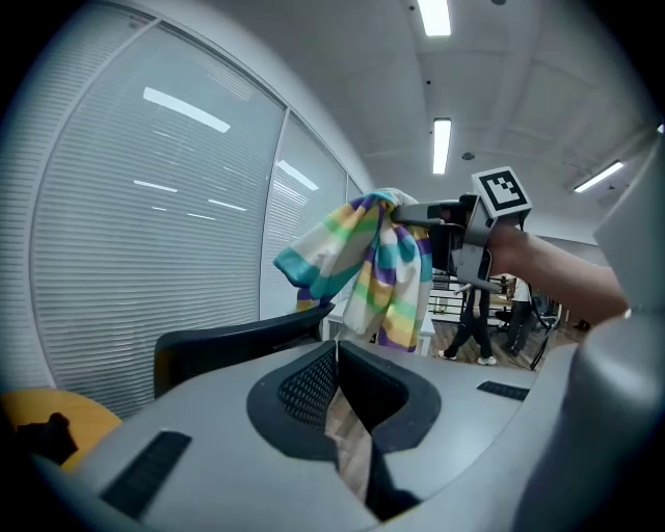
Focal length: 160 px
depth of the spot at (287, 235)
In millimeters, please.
The spot at (287, 235) sits about 1019 mm away.
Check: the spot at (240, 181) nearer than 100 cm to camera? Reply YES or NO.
YES
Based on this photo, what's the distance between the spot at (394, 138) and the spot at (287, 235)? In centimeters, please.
Somewhere around 275.5 cm.
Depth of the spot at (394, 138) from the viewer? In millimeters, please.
Depth: 2240 mm.
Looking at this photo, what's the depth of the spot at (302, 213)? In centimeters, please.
It's 113.9 cm away.
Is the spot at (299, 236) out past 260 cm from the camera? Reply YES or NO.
NO
